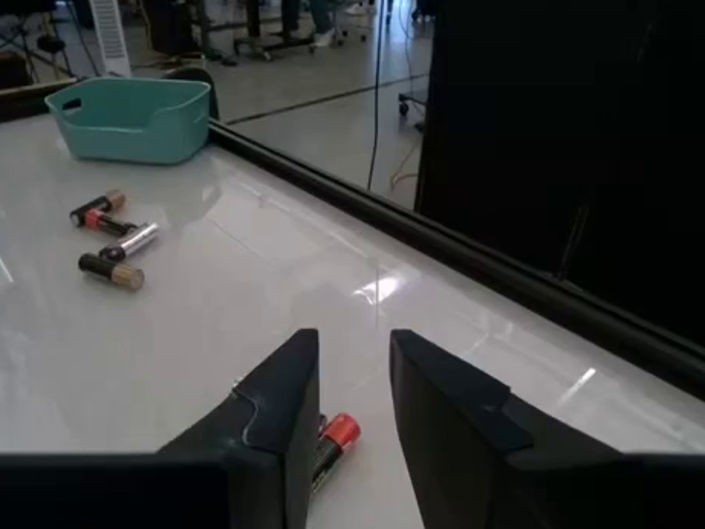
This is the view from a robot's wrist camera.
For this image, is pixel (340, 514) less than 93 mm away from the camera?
no
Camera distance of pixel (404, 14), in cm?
535.3 cm
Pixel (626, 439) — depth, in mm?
240 mm
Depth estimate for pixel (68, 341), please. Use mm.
274 mm
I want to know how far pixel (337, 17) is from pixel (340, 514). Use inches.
213.4 in
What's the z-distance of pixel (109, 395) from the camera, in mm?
244 mm
